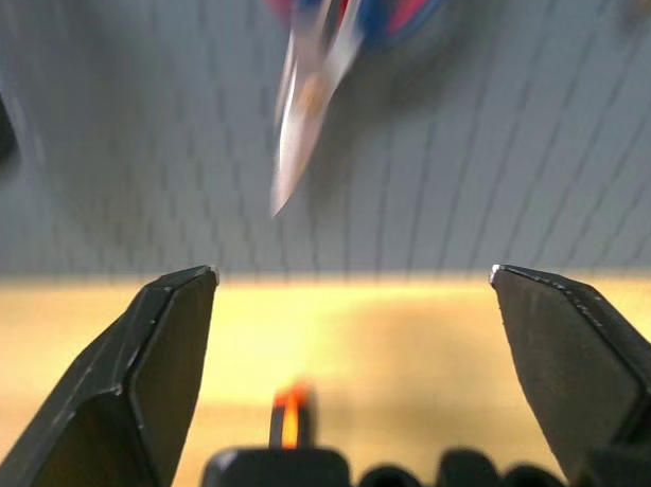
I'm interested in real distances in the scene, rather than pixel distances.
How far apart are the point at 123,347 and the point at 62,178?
255mm

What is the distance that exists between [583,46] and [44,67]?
281mm

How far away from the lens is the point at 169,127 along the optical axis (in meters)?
0.244

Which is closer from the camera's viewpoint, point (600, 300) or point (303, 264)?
point (600, 300)

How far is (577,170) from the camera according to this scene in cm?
27.4

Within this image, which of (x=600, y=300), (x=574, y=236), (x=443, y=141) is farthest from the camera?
(x=574, y=236)

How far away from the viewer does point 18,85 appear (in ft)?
0.719

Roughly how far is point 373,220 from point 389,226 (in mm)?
14

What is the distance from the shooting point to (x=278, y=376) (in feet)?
0.953

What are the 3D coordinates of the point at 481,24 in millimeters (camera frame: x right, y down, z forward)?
(77, -108, 204)

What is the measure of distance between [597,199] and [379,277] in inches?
6.56

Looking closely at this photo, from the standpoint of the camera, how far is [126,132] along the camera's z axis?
245 millimetres

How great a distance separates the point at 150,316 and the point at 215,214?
0.237 metres

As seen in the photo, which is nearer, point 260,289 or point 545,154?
point 545,154

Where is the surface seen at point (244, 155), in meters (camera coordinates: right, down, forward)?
(-0.051, -0.056, 0.262)

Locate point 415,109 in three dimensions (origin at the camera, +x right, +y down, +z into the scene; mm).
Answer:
(51, -77, 239)

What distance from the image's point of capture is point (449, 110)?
0.788 feet

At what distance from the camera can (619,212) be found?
30.0 cm

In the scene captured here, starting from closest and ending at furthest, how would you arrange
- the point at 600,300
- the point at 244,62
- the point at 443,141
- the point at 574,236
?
the point at 600,300, the point at 244,62, the point at 443,141, the point at 574,236

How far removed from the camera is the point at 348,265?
1.133ft

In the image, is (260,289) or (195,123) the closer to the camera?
(195,123)

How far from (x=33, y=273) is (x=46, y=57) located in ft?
0.703

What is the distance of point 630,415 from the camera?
6.2cm
